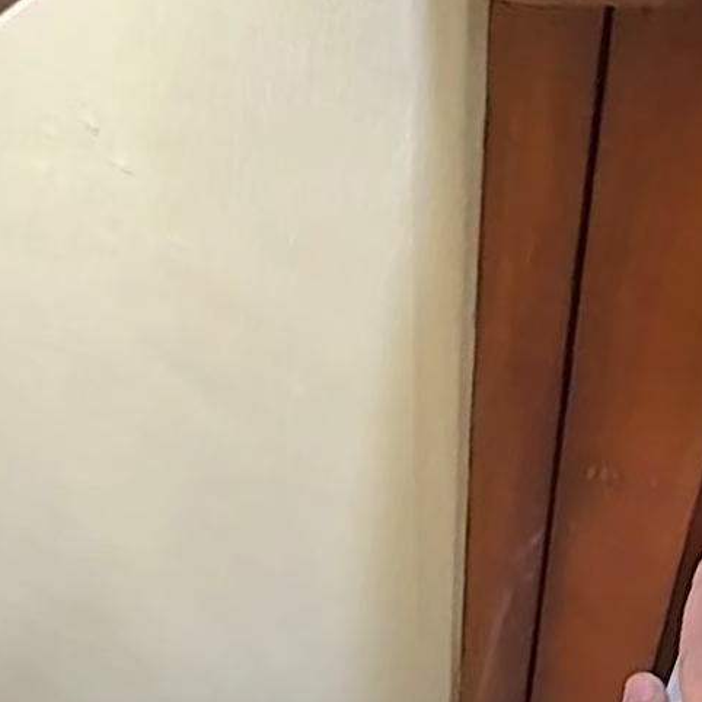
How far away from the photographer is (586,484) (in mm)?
328

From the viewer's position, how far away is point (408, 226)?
31.2 cm

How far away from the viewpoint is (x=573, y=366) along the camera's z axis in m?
0.307

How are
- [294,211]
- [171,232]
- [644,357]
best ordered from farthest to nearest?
[171,232] > [294,211] > [644,357]

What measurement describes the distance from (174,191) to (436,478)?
14.3 cm

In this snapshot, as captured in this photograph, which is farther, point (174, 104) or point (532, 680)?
point (532, 680)

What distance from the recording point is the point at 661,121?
0.253m

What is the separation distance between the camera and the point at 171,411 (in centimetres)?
46.9

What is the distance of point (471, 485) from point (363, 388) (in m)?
0.054

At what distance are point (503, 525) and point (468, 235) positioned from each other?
11.7cm

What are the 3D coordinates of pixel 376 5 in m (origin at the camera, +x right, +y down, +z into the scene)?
(0.008, -0.093, 0.285)

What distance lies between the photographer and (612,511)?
326 millimetres

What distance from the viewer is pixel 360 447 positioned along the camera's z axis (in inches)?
15.26

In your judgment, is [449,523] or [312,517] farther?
[312,517]

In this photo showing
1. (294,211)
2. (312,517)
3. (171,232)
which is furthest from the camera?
(312,517)

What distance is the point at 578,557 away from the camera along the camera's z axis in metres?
0.349

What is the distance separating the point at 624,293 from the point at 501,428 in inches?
2.89

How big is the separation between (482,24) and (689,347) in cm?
10.4

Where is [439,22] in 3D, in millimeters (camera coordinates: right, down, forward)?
(25, -86, 274)

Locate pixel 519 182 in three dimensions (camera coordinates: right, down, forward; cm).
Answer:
(4.9, -4.7, 28.5)

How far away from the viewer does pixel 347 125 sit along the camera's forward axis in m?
0.309

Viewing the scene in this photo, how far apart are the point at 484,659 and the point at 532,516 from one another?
0.097m
